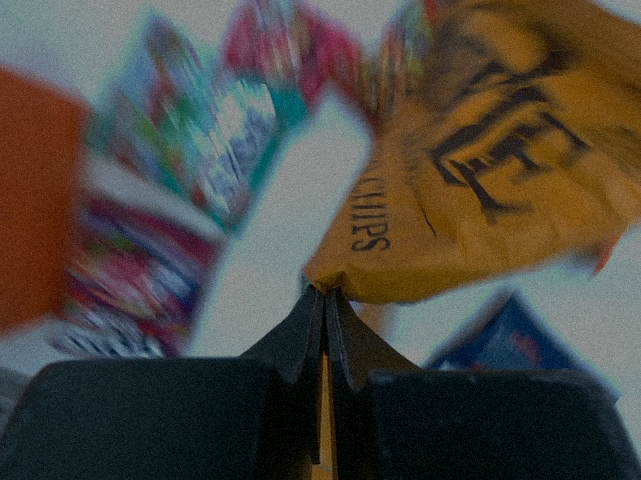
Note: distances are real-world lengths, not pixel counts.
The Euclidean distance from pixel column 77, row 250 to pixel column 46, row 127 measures 0.111 m.
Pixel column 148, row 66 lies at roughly 0.371 m from the camera.
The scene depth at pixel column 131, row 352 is 0.361 m.
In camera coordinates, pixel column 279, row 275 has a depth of 0.376 m.
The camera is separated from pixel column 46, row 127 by 0.311 m.
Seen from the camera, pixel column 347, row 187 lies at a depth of 0.366 m.
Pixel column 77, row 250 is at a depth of 0.360 m.
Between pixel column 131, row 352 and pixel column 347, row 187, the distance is 0.251 m.
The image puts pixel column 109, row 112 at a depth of 0.375 m.
